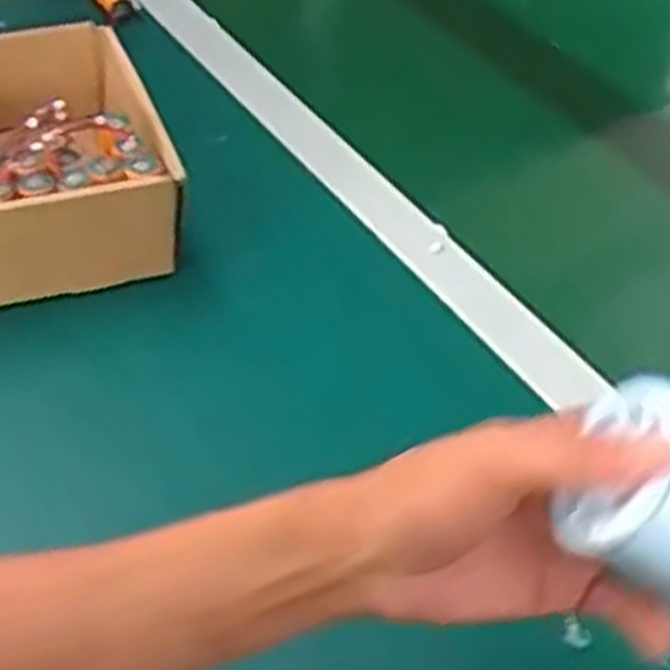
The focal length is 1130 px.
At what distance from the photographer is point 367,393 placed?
0.77m

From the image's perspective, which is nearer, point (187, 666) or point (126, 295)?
point (187, 666)

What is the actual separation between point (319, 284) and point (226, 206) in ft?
0.32

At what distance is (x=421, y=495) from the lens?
39.6cm

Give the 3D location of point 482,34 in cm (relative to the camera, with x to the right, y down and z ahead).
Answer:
(23.6, -48.8, 191.9)

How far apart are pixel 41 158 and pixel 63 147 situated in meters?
0.02

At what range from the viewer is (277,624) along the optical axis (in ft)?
1.40

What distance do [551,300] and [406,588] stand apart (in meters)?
0.49

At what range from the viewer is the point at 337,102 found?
1.95 m

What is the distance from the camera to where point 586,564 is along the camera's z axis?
42.3cm

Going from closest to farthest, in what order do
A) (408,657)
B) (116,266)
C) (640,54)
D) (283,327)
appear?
(408,657), (116,266), (283,327), (640,54)

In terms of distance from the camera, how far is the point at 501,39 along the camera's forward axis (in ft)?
6.37

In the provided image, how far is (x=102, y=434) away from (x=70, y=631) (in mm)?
350

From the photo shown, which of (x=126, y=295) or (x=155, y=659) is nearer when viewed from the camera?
(x=155, y=659)

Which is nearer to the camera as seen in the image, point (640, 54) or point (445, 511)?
point (445, 511)

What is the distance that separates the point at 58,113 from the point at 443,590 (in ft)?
1.30

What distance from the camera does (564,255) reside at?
865mm

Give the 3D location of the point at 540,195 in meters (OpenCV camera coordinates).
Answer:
(0.147, -0.100, 0.847)

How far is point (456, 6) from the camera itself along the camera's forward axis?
185.3 cm

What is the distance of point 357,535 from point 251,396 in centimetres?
37.2

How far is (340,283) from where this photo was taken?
75.8 cm

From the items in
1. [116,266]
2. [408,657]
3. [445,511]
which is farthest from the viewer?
[116,266]

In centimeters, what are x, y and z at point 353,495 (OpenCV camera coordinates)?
(0.6, 5.8, 40.5)
